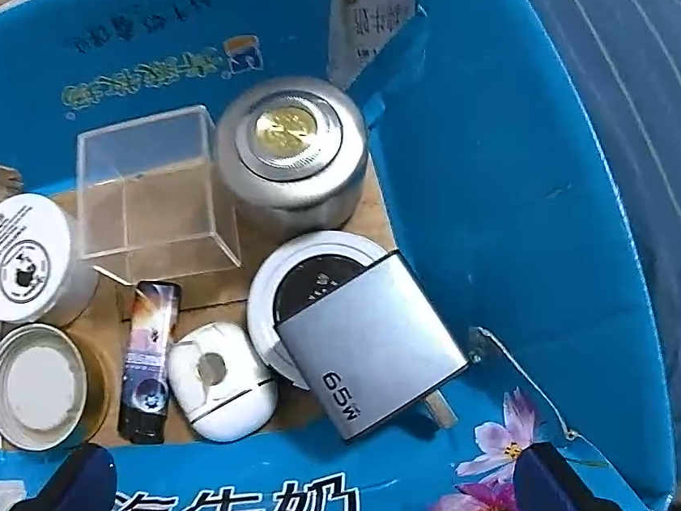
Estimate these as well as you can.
Explaining to a person looking back at the camera: is the white jar on their left or right relative to the black tube?
right
If a vertical line swept across the image from right to left, which would it hit last: the black tube or the white jar?
the white jar
In top-left-origin pixel coordinates, would checking whether the y of the white jar exceeds the y of the black tube return true?
no
Which way, left or right, should the white earbud case at (219, 378) be pushed, as seen from the camera, to bring it to the middle of the picture?
right
